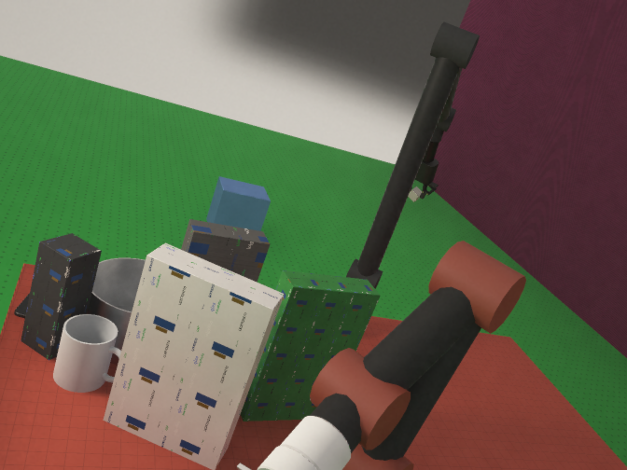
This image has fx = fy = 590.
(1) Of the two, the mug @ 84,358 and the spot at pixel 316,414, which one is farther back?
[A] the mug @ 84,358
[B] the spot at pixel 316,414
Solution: A
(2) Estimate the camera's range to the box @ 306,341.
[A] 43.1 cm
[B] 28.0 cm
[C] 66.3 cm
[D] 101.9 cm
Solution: D
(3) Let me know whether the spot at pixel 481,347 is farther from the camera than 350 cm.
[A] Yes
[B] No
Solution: B
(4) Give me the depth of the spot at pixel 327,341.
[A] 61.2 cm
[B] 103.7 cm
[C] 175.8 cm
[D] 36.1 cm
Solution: B
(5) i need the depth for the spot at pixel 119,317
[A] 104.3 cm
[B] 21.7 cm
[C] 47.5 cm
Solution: A
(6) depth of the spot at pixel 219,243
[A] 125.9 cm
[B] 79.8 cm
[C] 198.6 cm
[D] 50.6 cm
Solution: A
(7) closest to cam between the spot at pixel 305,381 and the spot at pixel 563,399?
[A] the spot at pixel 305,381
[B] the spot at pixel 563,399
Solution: A
